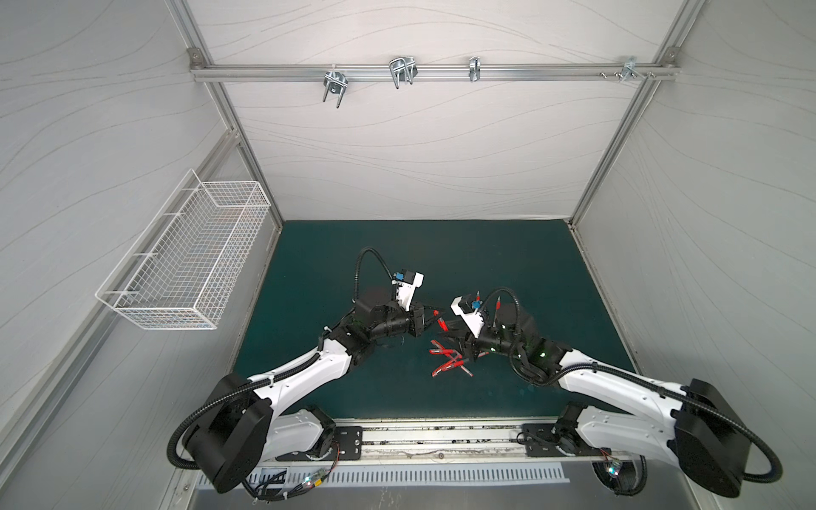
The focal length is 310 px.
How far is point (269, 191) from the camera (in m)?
1.14
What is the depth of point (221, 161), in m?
0.85
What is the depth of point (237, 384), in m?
0.44
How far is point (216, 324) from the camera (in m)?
0.60
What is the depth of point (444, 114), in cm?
93.4
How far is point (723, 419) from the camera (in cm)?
40.9
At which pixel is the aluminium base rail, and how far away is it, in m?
(394, 443), 0.763 m
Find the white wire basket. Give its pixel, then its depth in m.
(180, 273), 0.690 m
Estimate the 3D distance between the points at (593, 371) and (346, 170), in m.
0.92
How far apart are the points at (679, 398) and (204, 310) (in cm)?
78.7
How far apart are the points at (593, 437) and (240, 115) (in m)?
1.21
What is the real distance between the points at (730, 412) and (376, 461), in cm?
67.1
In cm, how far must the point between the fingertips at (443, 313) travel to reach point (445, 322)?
2.3
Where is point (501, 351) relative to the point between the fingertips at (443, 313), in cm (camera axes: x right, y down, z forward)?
11.7, 6.0, -9.8
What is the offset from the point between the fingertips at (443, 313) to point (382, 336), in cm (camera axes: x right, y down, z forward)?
-13.9, 3.2, -8.4
